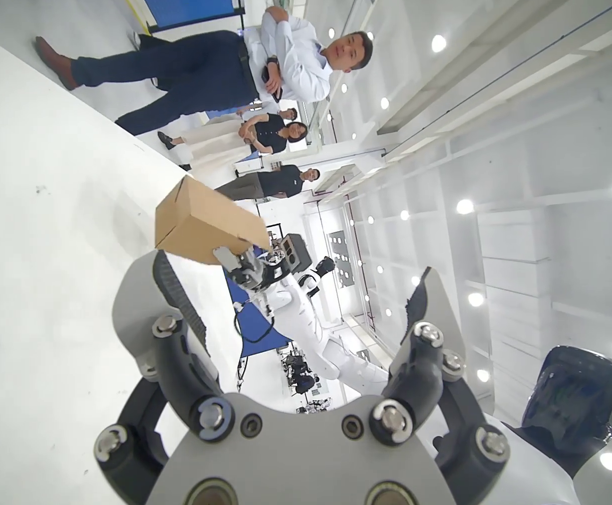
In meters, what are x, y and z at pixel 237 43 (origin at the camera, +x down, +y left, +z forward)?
(-1.172, 0.385, 1.302)

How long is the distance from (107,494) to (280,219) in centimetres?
725.1

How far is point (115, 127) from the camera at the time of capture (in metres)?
0.355

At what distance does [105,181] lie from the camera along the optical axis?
0.307 metres

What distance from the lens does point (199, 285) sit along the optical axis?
56.3 cm

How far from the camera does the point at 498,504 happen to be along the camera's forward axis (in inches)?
12.04

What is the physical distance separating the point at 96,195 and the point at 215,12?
12.371ft

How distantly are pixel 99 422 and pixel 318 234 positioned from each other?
287.25 inches

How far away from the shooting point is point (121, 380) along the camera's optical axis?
244mm

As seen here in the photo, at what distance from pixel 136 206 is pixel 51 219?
16.9 cm

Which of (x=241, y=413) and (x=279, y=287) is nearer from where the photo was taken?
(x=241, y=413)

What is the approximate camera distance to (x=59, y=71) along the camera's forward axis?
3.564ft

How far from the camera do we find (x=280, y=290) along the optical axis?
0.500 m

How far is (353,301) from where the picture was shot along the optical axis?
768.4 cm

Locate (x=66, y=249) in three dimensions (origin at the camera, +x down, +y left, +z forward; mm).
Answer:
(-4, 238, 219)

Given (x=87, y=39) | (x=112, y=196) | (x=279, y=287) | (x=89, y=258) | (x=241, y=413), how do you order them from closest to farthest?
(x=241, y=413) → (x=89, y=258) → (x=112, y=196) → (x=279, y=287) → (x=87, y=39)

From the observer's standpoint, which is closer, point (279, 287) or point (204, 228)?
point (204, 228)

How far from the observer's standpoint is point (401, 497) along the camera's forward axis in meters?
0.045

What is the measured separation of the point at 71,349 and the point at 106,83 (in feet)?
7.196

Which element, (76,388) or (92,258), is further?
(92,258)

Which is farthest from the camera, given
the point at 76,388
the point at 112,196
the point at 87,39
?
the point at 87,39

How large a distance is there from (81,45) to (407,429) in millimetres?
2305

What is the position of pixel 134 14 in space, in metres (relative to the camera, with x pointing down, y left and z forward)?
(-2.443, 1.759, 2.219)
